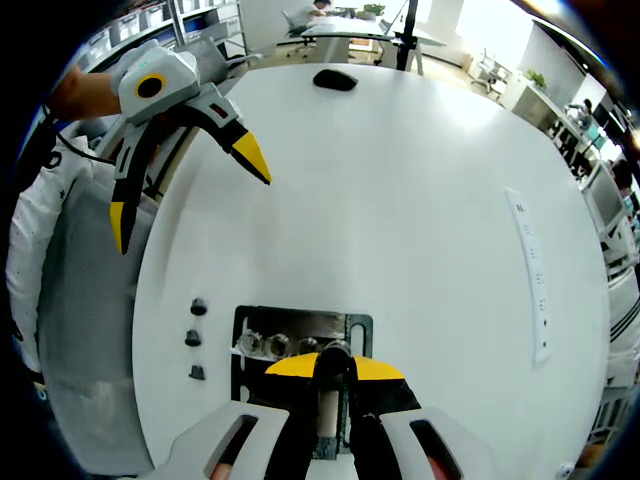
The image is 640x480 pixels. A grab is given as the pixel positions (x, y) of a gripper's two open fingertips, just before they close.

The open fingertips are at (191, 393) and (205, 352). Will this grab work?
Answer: No

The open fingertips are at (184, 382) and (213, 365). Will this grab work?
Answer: Yes

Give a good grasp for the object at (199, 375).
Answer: [[186, 377], [208, 368]]

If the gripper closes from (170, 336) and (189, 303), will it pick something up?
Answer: No

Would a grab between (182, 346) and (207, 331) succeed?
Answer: Yes

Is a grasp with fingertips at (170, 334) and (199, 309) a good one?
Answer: No

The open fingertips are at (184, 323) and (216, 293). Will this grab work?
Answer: Yes

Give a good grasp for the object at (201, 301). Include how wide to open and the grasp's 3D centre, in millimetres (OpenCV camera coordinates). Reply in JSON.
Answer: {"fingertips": [[197, 323], [203, 292]], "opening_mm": 35, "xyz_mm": [-140, 57, 193]}

